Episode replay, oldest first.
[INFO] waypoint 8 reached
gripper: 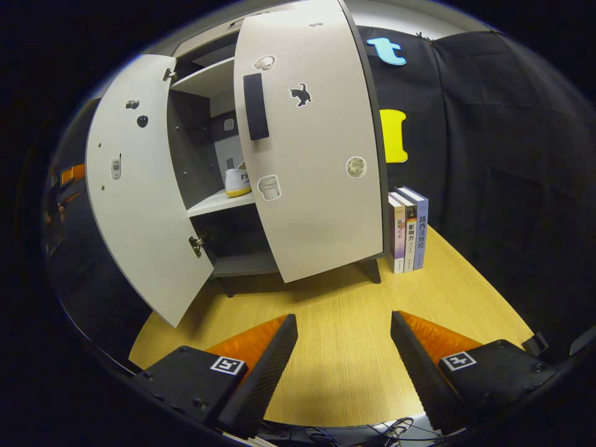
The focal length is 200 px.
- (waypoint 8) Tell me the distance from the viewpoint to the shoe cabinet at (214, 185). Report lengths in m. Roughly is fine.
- about 0.65 m
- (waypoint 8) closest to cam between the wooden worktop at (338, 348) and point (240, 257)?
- the wooden worktop at (338, 348)
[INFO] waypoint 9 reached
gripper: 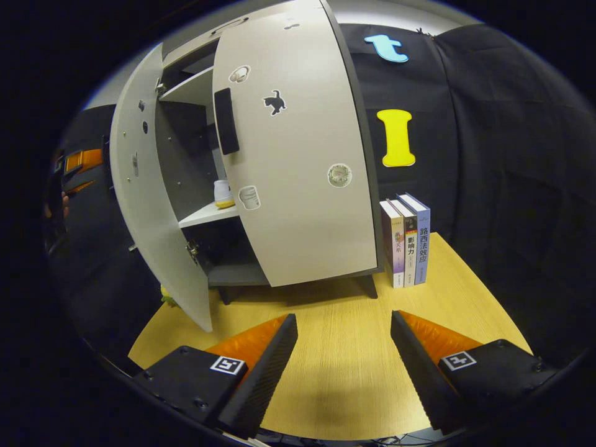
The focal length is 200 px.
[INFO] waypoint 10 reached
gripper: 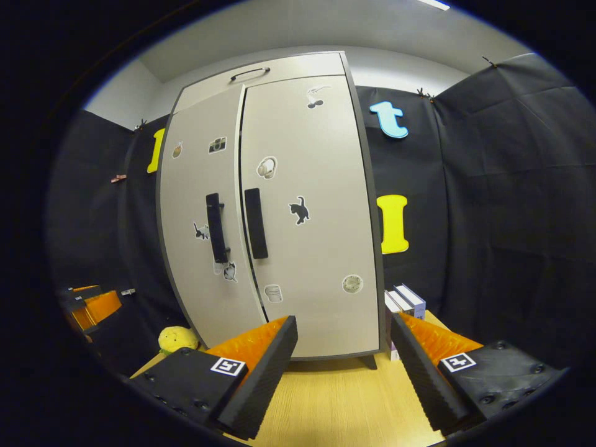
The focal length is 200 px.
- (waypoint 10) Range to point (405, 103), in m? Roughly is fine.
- about 0.82 m
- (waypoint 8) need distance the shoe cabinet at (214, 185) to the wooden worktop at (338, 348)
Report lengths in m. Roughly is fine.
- about 0.67 m
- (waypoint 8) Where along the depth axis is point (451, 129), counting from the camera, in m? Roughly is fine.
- about 0.67 m
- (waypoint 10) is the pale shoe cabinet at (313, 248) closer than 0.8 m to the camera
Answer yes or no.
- yes
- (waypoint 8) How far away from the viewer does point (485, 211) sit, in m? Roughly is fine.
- about 0.61 m
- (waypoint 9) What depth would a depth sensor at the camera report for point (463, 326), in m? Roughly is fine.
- about 0.27 m
